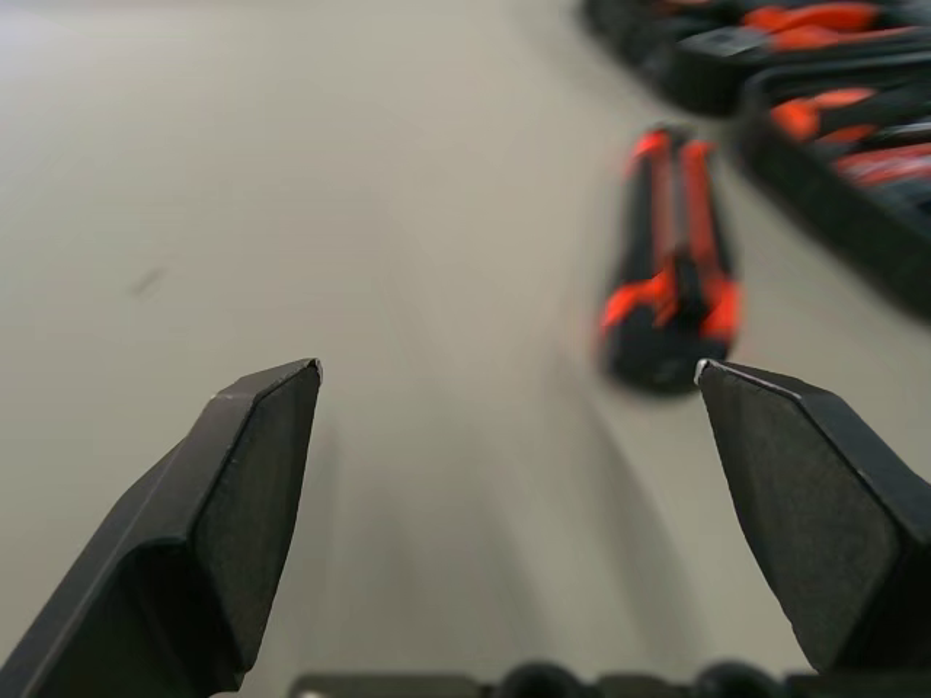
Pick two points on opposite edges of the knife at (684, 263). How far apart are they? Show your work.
Actual span ≈ 3.2 cm
Opposite edges: (623, 252), (733, 273)
Span in pixels = √((733 − 623)² + (273 − 252)²) = 112 px
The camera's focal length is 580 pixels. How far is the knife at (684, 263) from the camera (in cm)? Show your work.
Distance from the camera = focal length × actual span / span in pixels = 580 × 3.2 / 112 = 16.6 cm
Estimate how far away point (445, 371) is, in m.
0.150
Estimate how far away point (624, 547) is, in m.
0.124
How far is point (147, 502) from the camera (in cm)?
6.1
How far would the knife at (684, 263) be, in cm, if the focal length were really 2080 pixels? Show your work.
Distance from the camera = focal length × actual span / span in pixels = 2080 × 3.2 / 112 = 59.4 cm
